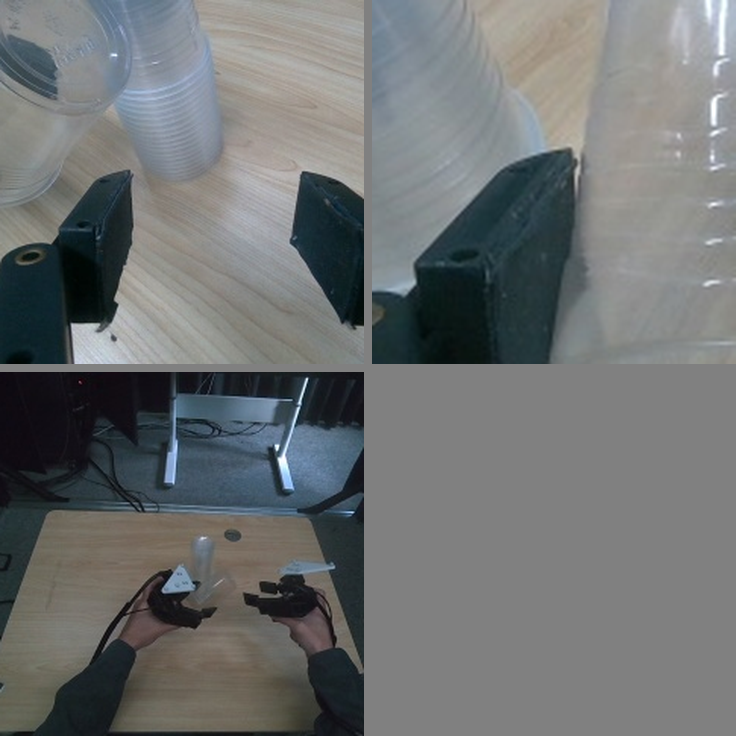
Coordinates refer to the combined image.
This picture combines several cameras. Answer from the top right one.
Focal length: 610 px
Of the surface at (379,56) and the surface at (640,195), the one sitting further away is the surface at (379,56).
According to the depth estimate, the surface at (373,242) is 125 mm from the camera.
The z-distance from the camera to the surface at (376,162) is 116 mm.
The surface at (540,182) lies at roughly 94 mm from the camera.
